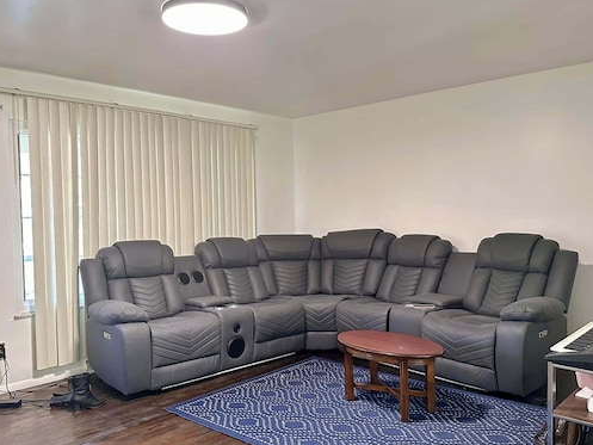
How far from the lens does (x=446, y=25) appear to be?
3.02 metres

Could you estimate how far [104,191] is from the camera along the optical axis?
14.1ft

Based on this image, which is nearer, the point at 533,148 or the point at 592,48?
the point at 592,48

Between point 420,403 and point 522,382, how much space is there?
66 cm

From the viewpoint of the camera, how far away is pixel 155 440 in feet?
9.33

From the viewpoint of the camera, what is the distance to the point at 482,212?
4537mm

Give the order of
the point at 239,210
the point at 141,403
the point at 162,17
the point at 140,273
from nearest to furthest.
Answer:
the point at 162,17 < the point at 141,403 < the point at 140,273 < the point at 239,210

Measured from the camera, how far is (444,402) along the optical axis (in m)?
3.32

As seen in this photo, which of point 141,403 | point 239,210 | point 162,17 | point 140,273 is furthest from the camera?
point 239,210

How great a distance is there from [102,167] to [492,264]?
3.38 m

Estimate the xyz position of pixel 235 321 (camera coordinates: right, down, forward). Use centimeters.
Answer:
(-50, 81, 407)

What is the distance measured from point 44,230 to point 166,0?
2225 millimetres

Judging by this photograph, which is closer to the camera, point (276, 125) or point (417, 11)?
point (417, 11)

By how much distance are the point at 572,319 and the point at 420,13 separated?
277 centimetres

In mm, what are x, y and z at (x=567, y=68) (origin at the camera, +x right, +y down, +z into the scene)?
(2162, -1227, 4017)

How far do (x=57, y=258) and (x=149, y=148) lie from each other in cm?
128

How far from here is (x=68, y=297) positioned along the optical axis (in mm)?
4039

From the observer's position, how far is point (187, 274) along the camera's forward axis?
4557 millimetres

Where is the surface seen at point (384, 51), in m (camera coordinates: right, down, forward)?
(0.61, -1.18, 3.50)

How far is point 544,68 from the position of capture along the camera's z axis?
13.3ft

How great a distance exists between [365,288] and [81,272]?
8.52ft

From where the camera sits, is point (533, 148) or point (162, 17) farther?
point (533, 148)

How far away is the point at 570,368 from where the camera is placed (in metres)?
2.41
